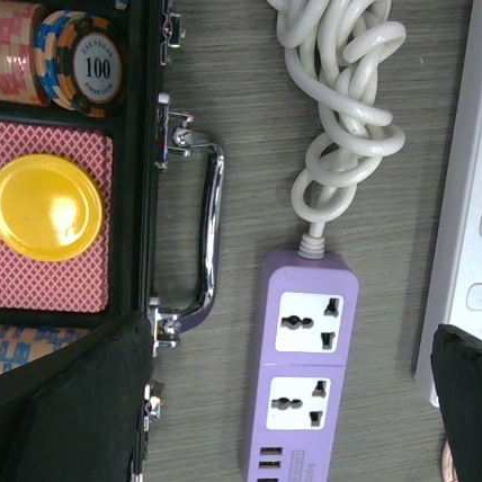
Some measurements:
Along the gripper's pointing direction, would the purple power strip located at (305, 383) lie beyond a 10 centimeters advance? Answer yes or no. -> no
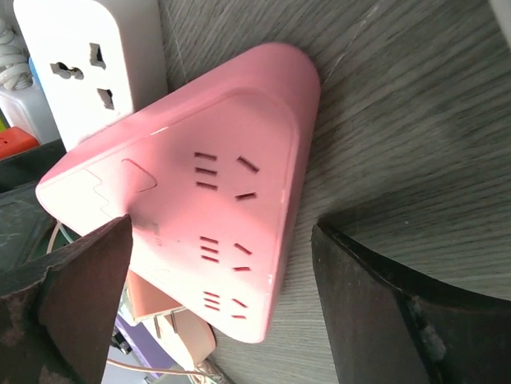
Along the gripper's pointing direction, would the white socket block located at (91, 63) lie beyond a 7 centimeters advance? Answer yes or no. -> no
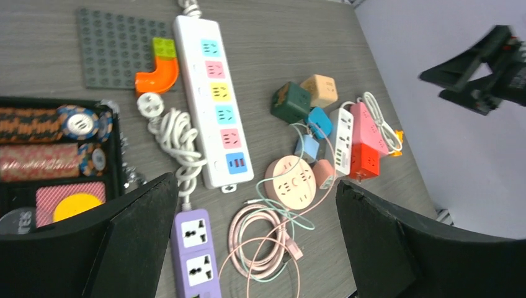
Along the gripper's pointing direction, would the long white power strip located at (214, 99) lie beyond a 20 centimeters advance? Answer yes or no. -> yes
